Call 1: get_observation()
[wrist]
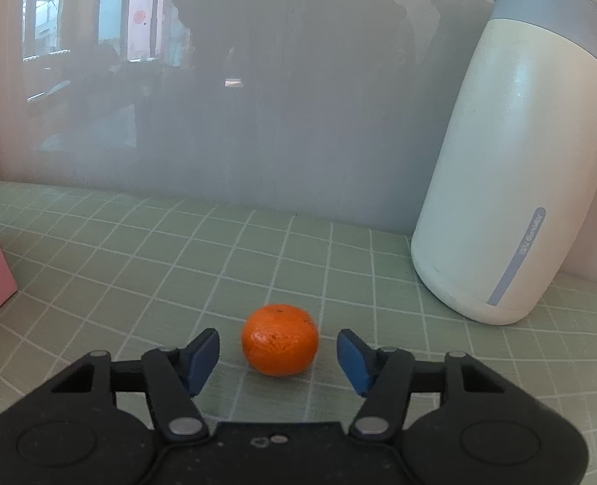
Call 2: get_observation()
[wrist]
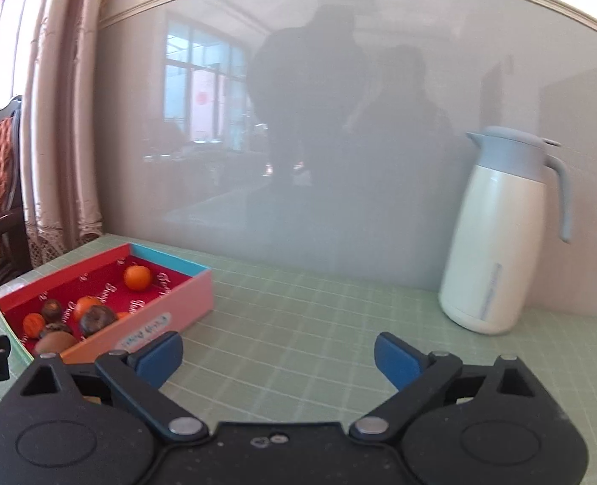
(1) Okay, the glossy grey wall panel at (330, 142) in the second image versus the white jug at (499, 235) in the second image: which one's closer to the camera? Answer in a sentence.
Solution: The white jug is in front.
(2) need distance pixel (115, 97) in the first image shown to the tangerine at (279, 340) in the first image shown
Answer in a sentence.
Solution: I'd say 331mm.
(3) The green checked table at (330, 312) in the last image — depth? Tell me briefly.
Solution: Estimated at 417mm.
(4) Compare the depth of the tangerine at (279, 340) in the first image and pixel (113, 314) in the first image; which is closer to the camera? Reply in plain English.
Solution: The tangerine at (279, 340) in the first image, by the look of it.
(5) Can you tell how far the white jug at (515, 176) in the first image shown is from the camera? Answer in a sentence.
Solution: It's roughly 160mm from the lens.
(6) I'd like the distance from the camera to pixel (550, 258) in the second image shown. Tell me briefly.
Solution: Around 423mm.
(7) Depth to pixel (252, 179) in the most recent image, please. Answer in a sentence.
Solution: It's roughly 560mm from the lens.
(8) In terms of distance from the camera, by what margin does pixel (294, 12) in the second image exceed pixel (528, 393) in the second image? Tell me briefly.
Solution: About 383mm further away.
